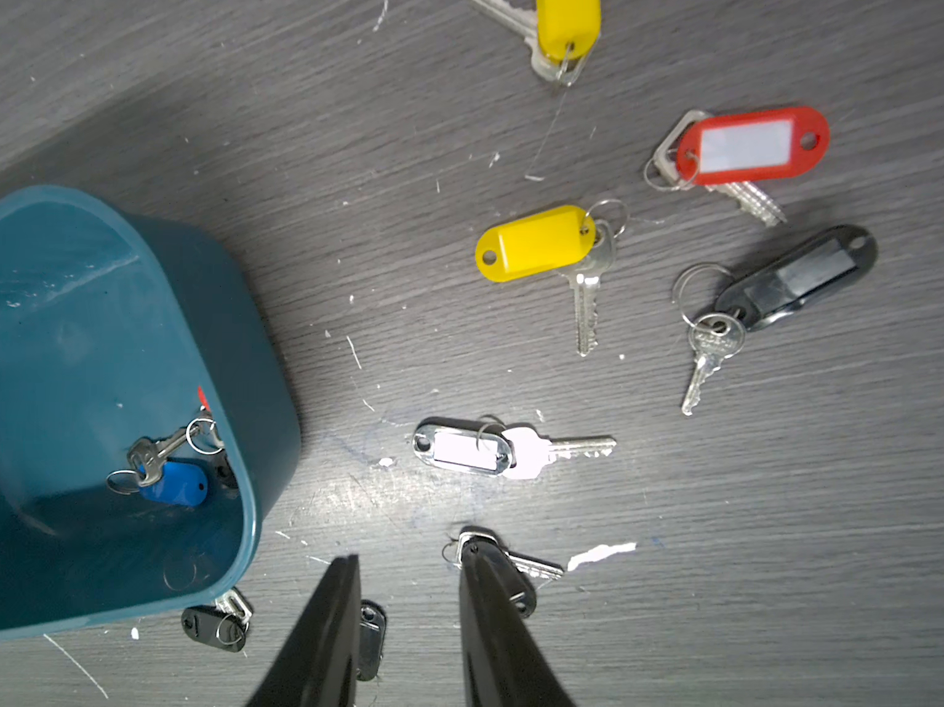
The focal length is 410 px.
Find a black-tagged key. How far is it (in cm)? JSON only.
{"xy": [834, 257], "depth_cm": 14.0}
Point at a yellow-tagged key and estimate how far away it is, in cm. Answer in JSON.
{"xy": [543, 241], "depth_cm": 17.3}
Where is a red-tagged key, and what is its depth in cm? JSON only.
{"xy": [773, 144], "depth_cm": 15.0}
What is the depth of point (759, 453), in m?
0.176
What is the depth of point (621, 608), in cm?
20.5
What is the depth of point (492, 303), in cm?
18.7
